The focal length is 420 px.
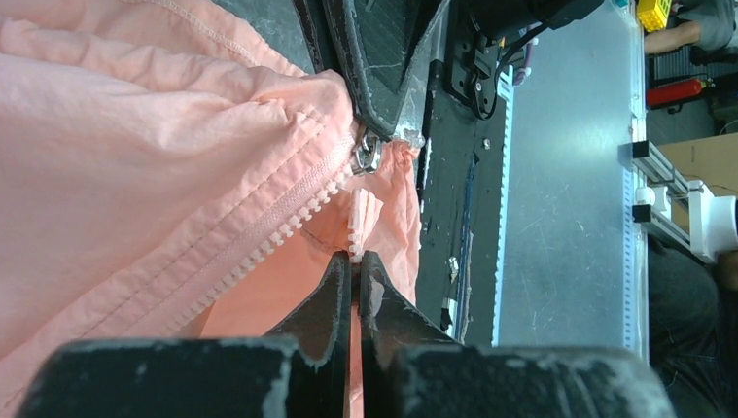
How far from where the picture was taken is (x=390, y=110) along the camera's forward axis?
0.130 meters

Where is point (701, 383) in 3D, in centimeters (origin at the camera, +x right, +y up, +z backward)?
(66.8, -35.1, -84.9)

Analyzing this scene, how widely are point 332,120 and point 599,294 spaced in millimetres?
576

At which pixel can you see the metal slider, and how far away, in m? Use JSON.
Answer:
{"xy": [368, 154], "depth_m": 0.130}

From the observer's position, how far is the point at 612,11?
0.721 meters

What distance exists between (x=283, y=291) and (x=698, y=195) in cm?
93.8

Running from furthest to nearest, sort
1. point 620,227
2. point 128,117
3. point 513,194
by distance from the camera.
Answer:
point 620,227 → point 513,194 → point 128,117

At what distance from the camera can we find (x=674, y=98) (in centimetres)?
334.8

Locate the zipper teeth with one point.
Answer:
(281, 235)

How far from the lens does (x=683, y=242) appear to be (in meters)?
0.799

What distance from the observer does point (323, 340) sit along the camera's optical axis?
0.247 feet

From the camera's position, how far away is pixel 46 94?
0.456 feet

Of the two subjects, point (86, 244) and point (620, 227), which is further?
point (620, 227)

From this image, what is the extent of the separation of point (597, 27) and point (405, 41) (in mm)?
677

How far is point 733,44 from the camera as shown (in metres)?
2.633

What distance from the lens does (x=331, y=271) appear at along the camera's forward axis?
0.120 meters

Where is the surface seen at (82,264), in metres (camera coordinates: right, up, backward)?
(-0.110, -0.021, -0.158)

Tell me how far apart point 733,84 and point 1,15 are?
452.0cm

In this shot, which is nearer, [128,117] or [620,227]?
[128,117]
